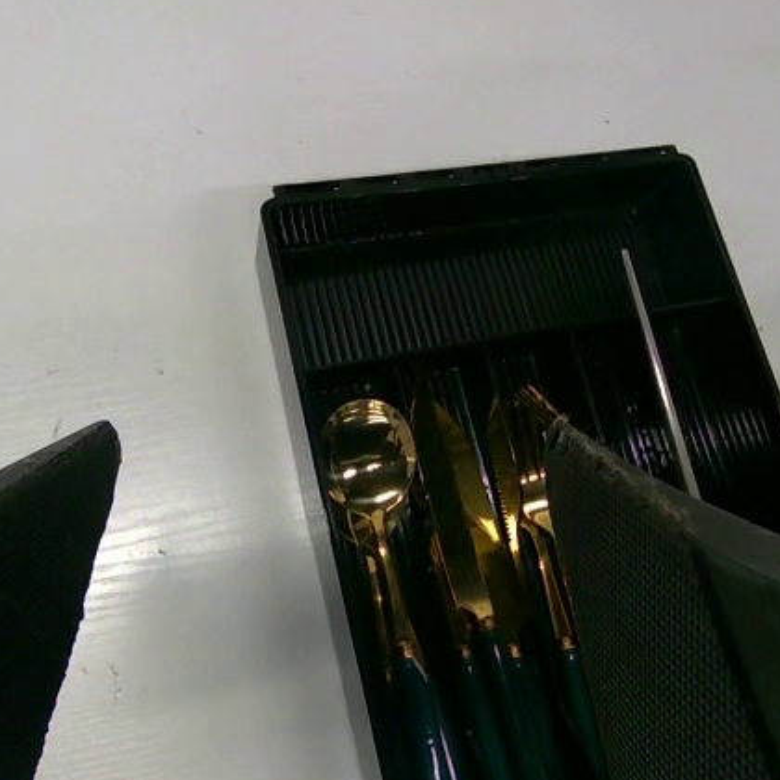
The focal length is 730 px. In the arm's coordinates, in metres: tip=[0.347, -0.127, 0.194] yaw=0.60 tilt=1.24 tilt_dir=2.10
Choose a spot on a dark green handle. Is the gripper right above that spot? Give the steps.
Dark green handle: at (433, 754)
Where the gripper would land: (258, 532)
Offset right in the picture ≈ 0.069 m
Offset up in the picture ≈ -0.083 m
Picture right, in the arm's axes = (cos(yaw), sin(yaw)) = (cos(0.60), sin(0.60)) = (0.825, 0.565)
Picture up, in the arm's axes = (-sin(yaw), cos(yaw)) = (-0.565, 0.825)
Move = offset right × picture right + offset up × picture up = 0.069 × (0.825, 0.565) + (-0.083) × (-0.565, 0.825) = (0.104, -0.029) m
Target = tip + move = (0.347, -0.127) + (0.104, -0.029) = (0.451, -0.156) m
Length of the move = √(0.104² + (-0.029)²) = 0.108 m
Lined up (within 0.02 m)? 0.108 ≥ 0.02, so no
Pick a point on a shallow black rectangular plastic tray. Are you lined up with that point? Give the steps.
Shallow black rectangular plastic tray: at (474, 281)
Where the gripper would land: (258, 532)
Offset right in the picture ≈ 0.100 m
Offset up in the picture ≈ 0.125 m
Picture right, in the arm's axes = (cos(yaw), sin(yaw)) = (cos(0.60), sin(0.60)) = (0.825, 0.565)
Picture up, in the arm's axes = (-sin(yaw), cos(yaw)) = (-0.565, 0.825)
Move = offset right × picture right + offset up × picture up = 0.100 × (0.825, 0.565) + 0.125 × (-0.565, 0.825) = (0.012, 0.160) m
Target = tip + move = (0.347, -0.127) + (0.012, 0.160) = (0.359, 0.033) m
Length of the move = √(0.012² + 0.160²) = 0.160 m
Lined up (within 0.02 m)? 0.160 ≥ 0.02, so no
